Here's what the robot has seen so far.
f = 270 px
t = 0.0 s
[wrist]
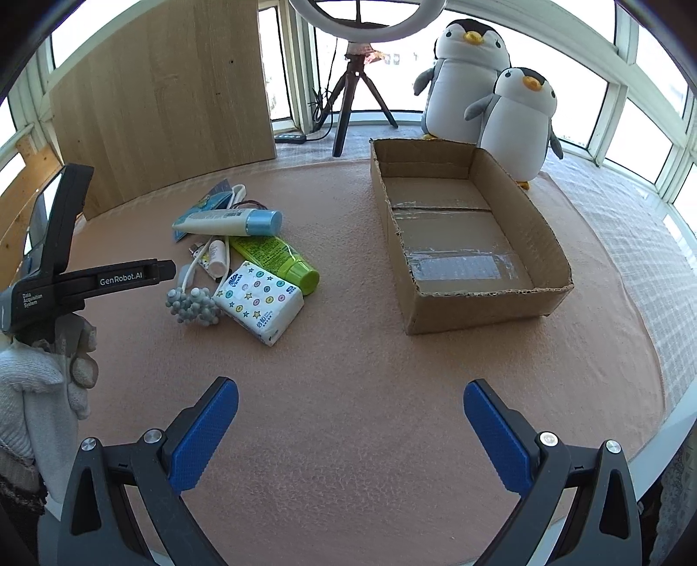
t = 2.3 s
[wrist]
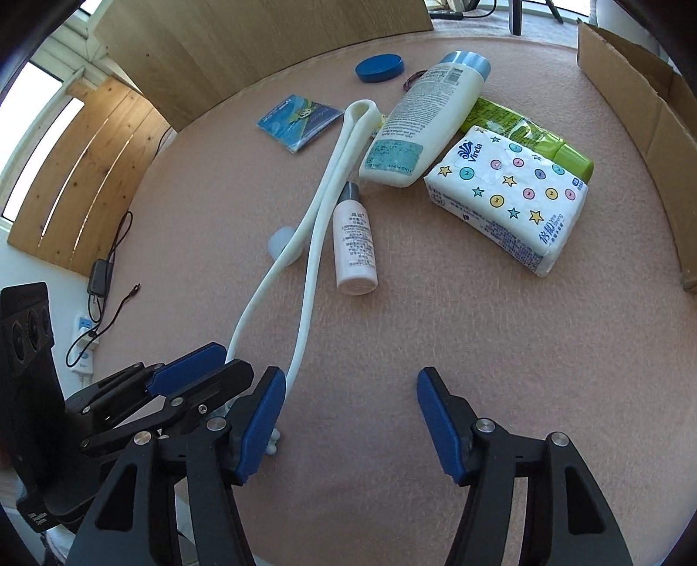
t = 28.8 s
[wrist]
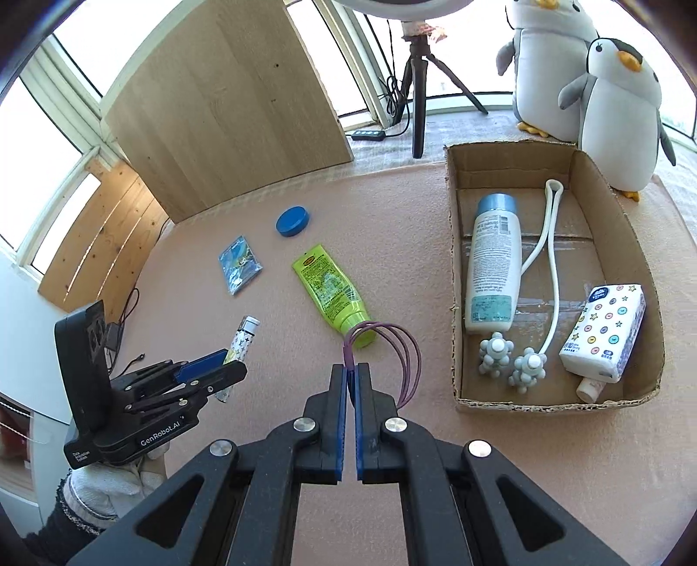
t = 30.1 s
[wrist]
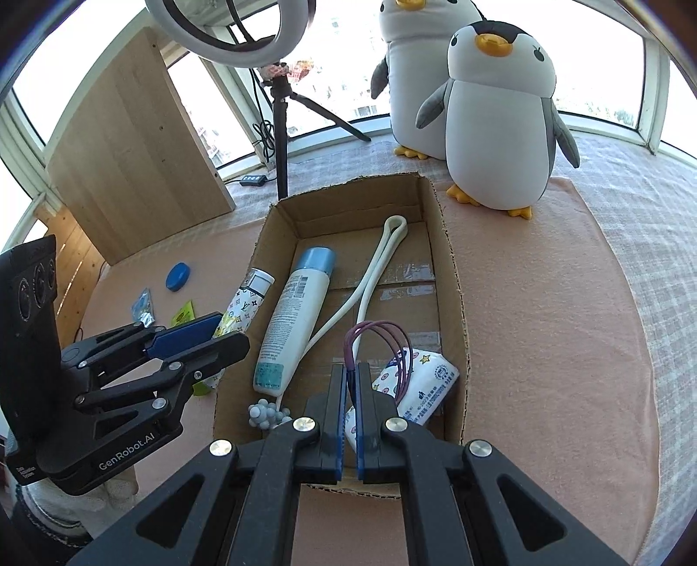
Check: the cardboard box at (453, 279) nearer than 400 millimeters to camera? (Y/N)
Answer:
Y
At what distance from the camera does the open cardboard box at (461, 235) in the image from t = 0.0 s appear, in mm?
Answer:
about 290 millimeters
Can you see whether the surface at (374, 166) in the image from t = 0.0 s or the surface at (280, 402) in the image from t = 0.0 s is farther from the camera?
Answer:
the surface at (374, 166) in the image from t = 0.0 s
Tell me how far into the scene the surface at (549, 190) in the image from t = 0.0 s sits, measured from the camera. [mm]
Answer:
about 364 millimeters
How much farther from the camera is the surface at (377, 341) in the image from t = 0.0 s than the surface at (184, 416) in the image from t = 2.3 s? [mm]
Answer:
133 millimeters
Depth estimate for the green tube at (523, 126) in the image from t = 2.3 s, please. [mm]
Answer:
about 114 millimeters
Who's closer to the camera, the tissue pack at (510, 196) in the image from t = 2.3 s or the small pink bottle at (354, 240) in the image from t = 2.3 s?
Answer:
the tissue pack
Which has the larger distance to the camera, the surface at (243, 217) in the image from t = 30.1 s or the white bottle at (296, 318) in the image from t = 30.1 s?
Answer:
the surface at (243, 217) in the image from t = 30.1 s
